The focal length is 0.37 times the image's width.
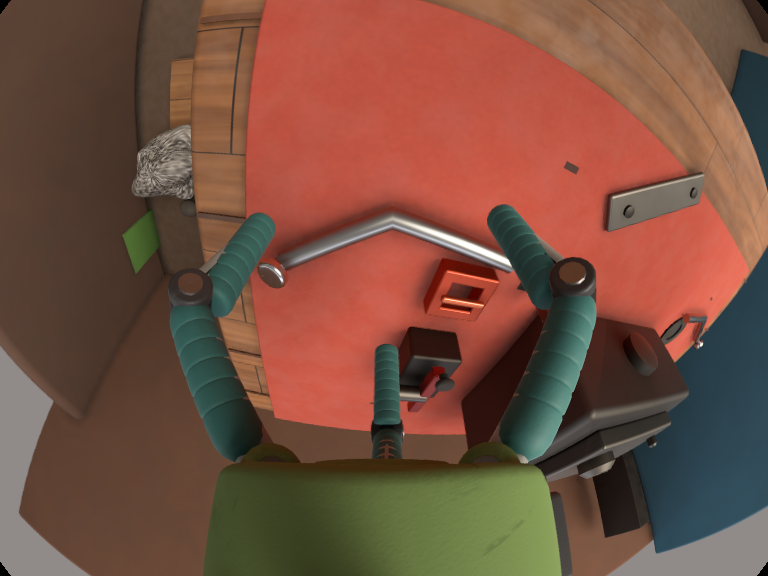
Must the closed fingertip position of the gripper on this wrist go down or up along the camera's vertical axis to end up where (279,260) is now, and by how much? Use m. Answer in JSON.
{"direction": "up", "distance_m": 0.021}

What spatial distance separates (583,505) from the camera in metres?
0.817

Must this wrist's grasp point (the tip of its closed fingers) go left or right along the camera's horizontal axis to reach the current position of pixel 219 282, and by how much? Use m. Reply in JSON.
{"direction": "left", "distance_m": 0.048}

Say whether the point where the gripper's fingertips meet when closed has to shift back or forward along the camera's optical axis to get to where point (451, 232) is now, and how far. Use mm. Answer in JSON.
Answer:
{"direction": "forward", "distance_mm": 124}

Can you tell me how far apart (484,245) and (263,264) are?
21.4cm

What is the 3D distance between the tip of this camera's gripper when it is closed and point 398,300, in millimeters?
206

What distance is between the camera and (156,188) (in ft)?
2.481

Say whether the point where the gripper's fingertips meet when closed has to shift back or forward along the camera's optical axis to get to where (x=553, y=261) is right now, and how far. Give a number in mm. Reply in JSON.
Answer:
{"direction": "back", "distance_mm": 56}

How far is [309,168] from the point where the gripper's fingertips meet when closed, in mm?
152

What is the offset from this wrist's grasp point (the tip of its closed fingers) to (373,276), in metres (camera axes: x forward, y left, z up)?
(0.180, 0.011, 0.006)

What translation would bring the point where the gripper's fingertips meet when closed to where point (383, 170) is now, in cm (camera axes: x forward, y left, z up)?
(10.1, 0.0, 9.4)

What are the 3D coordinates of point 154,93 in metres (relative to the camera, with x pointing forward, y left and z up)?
(0.676, 0.917, 0.777)

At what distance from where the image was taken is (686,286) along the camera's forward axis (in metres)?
0.322

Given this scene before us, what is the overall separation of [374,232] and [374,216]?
0.014 meters

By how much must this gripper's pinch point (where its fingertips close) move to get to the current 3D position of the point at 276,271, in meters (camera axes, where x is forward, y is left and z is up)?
(0.124, 0.101, 0.009)

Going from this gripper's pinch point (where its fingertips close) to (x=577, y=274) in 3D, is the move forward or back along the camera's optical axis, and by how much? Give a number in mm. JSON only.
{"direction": "back", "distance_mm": 67}

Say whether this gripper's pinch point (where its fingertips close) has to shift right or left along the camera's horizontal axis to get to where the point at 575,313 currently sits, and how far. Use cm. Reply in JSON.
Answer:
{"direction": "right", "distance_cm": 4.8}

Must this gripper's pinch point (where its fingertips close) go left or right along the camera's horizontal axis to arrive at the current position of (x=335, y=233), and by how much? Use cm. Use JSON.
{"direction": "left", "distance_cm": 4.4}

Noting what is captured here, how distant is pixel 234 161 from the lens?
22.3 cm

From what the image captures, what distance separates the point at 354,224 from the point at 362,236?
1.3 centimetres
